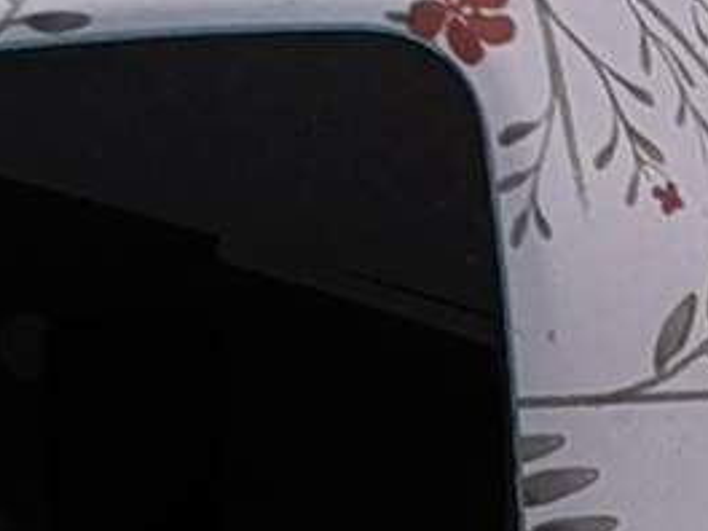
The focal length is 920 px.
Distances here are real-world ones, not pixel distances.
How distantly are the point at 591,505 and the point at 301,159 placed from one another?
0.051 m

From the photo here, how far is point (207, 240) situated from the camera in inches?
3.55

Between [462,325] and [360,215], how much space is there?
0.016 m

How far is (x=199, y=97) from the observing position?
0.092m

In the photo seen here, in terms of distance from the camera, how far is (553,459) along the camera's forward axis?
3.96 inches

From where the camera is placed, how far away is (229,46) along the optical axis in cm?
9.4

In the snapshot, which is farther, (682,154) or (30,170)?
(682,154)

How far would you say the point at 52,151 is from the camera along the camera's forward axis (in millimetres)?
88

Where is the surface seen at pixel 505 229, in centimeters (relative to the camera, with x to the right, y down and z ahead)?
(1.7, -0.4, 10.2)

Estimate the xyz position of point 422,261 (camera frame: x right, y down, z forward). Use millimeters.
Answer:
(7, 0, 95)

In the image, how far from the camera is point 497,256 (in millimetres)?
98

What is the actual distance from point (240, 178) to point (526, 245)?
0.109 feet

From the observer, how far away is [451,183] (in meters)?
0.097

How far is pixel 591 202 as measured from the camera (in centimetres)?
10.5

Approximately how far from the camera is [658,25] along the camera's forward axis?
0.110 metres

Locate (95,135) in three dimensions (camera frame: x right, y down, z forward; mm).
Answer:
(-26, -13, 89)

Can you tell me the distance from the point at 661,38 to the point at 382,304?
0.052 m

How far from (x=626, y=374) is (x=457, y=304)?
2.4cm

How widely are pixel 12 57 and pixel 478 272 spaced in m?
0.053
